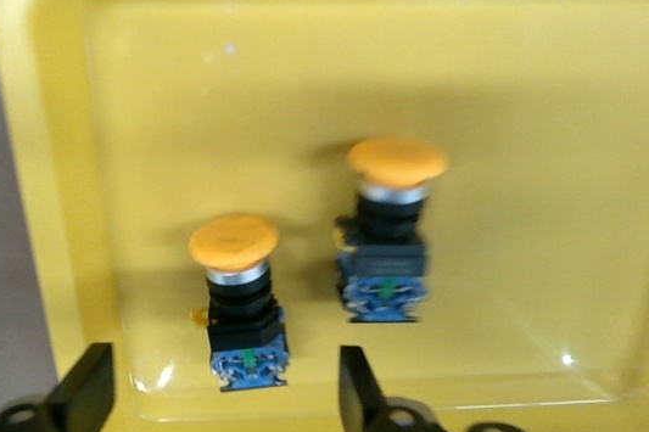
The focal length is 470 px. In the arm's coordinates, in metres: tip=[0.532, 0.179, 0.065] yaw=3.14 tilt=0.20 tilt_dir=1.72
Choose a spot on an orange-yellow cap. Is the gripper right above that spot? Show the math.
Orange-yellow cap: at (233, 242)
Going straight down, the gripper lands at: (233, 305)
Offset right in the image ≈ 0.001 m
Offset up in the image ≈ 0.027 m
Image right, in the arm's axes = (cos(yaw), sin(yaw)) = (cos(3.14), sin(3.14)) = (-1.000, 0.002)
Image up, in the arm's axes = (-sin(yaw), cos(yaw)) = (-0.002, -1.000)
Move = offset right × image right + offset up × image up = 0.001 × (-1.000, 0.002) + 0.027 × (-0.002, -1.000) = (-0.001, -0.027) m
Goal = tip + move = (0.532, 0.179) + (-0.001, -0.027) = (0.531, 0.152) m
Distance to move = √((-0.001)² + (-0.027)²) = 0.027 m
Lined up (within 0.02 m)? 0.027 ≥ 0.02, so no
